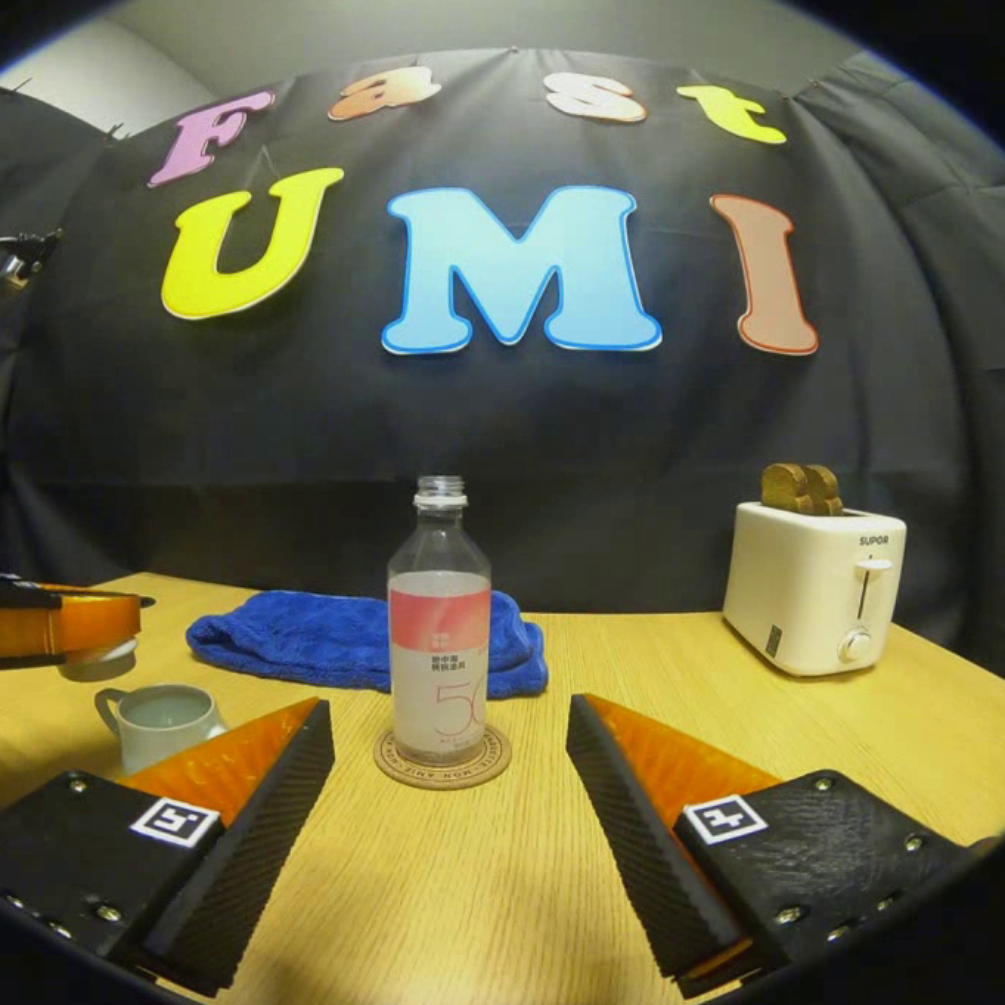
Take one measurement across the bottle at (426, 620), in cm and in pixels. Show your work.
Actual span ≈ 5.1 cm
Edge pixels: (388, 620), (489, 620)
Span in pixels = 489 - 388 = 101 px
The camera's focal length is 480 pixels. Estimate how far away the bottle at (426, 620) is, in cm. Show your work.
Distance from the camera = focal length * actual span / span in pixels = 480 * 5.1 / 101 = 24.2 cm
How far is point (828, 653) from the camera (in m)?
0.275
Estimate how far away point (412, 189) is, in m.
0.549
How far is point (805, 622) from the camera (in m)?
0.288
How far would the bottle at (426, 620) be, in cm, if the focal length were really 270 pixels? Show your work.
Distance from the camera = focal length * actual span / span in pixels = 270 * 5.1 / 101 = 13.6 cm
